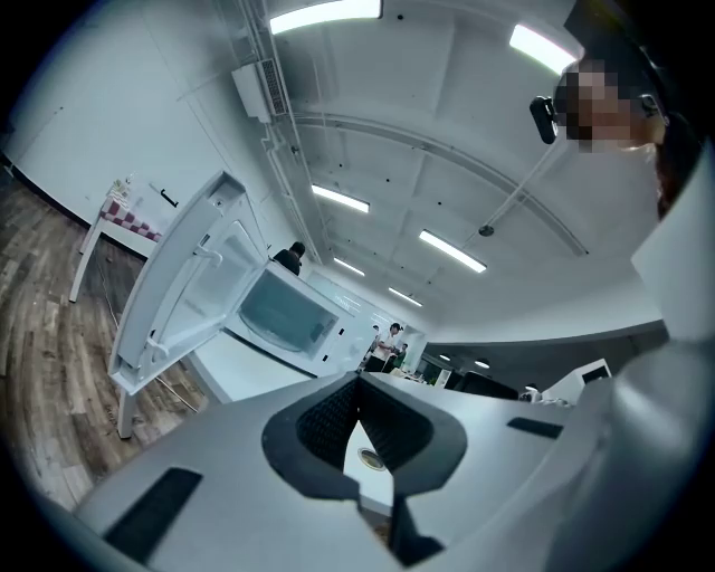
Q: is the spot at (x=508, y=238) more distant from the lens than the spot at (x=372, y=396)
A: yes
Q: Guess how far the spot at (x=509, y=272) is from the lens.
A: 2.74 m
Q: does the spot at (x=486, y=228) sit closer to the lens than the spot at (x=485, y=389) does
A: no
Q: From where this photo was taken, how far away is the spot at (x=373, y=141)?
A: 2.20 m
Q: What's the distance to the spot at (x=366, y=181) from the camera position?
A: 3.04 m
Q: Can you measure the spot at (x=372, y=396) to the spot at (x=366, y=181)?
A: 3.66 m
